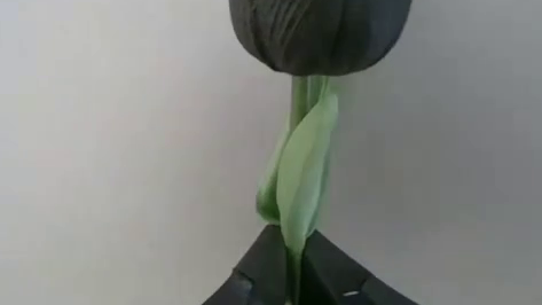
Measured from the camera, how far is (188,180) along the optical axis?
5.95 inches

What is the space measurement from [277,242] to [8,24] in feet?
0.479

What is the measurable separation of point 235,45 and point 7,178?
0.134 meters

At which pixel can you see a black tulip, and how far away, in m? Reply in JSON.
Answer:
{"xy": [322, 17], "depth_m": 0.075}

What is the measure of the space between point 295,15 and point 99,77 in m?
0.103

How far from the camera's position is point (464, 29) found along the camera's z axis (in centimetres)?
11.3

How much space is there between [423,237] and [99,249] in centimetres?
14.5

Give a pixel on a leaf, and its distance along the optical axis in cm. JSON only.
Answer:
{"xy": [293, 241], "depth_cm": 9.1}

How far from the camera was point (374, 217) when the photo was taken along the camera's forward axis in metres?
0.136

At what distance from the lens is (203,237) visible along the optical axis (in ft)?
0.517

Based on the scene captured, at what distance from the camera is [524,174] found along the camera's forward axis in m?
0.120

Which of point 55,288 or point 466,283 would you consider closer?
point 466,283

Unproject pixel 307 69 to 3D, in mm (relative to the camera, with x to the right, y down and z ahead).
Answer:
(8, -18, 83)

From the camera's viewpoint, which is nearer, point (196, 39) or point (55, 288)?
point (196, 39)

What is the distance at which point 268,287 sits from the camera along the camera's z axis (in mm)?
66

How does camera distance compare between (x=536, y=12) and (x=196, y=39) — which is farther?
(x=196, y=39)

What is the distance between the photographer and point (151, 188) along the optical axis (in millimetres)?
157

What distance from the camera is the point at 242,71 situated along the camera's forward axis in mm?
133

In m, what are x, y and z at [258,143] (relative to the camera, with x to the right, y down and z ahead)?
(-0.005, -0.003, 0.139)
